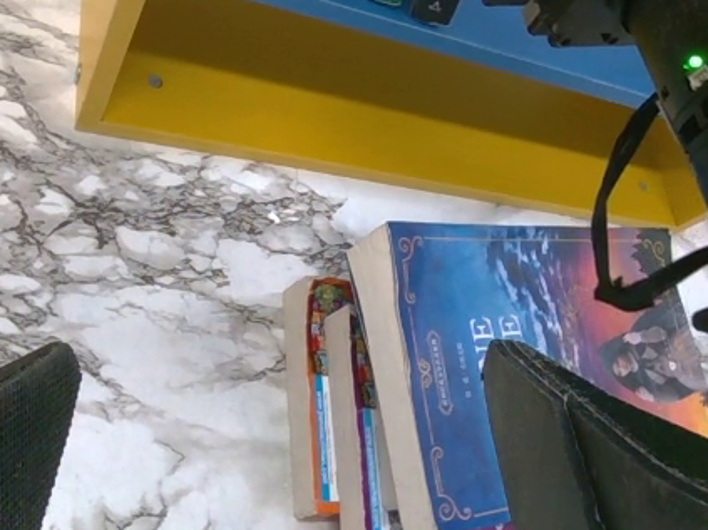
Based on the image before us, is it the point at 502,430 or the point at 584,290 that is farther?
the point at 584,290

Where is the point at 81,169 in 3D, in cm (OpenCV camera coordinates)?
(-15.4, -5.4, 40.1)

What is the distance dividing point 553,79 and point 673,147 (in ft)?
0.94

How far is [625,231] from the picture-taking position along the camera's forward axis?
0.44 metres

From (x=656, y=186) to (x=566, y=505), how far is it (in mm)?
604

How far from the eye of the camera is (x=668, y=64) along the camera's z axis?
0.21 meters

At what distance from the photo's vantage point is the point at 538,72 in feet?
1.35

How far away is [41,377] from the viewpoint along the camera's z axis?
12.4cm

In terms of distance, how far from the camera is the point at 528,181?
1.873 ft

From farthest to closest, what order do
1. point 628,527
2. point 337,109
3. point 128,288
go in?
point 337,109 > point 128,288 > point 628,527

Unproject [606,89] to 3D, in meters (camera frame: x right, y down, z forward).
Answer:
(0.149, -0.104, 0.437)

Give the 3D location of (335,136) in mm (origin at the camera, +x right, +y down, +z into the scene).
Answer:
(-13, -87, 491)

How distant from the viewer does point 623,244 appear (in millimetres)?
435

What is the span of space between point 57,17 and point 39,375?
1.226 ft

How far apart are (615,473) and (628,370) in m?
0.34

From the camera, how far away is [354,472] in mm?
364

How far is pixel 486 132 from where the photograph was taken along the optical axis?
1.862ft

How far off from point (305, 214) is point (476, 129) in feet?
0.57

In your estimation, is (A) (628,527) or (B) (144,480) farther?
(B) (144,480)

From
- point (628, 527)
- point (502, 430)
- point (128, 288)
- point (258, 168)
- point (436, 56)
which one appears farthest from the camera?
point (436, 56)

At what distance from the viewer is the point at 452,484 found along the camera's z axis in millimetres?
328

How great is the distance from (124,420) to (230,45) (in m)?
0.25

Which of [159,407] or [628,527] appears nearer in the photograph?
[628,527]
